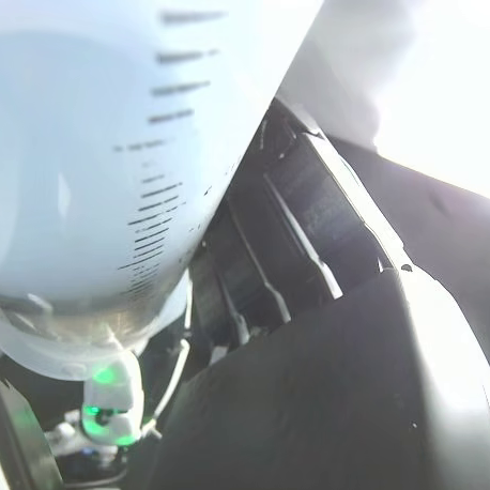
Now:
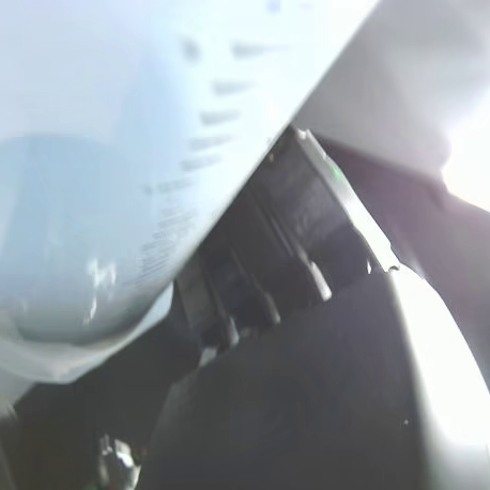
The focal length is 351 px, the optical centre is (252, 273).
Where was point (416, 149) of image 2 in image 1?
[349, 114]
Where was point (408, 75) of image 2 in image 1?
[332, 36]
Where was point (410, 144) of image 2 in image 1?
[343, 110]
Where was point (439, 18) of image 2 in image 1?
out of view
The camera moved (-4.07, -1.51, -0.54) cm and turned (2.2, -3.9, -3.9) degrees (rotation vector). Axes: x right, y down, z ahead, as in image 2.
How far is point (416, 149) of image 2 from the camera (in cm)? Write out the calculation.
In image 1: (349, 114)
Lens distortion: small
Corrected for the turn = (349, 114) rotated by (-2.2, 3.9, 3.9) degrees = (384, 134)
Disparity in x = 384 - 416 = -32 px
Pixels from centre = 384 - 252 = 132 px
Depth = (focal length * move right - pixels from centre * move ahead) / disparity = (351 * (-4.07) - 132 * (-0.54)) / (-32) = (-1428.57 - (-71.28)) / (-32) = -1357.29 / (-32) = 42.4 cm
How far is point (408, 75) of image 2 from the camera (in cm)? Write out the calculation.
In image 1: (332, 36)
Lens distortion: small
Corrected for the turn = (332, 36) rotated by (-2.2, 3.9, 3.9) degrees = (371, 58)
Disparity in x = 371 - 408 = -37 px
Pixels from centre = 371 - 252 = 119 px
Depth = (focal length * move right - pixels from centre * move ahead) / disparity = (351 * (-4.07) - 119 * (-0.54)) / (-37) = (-1428.57 - (-64.26)) / (-37) = -1364.31 / (-37) = 36.9 cm
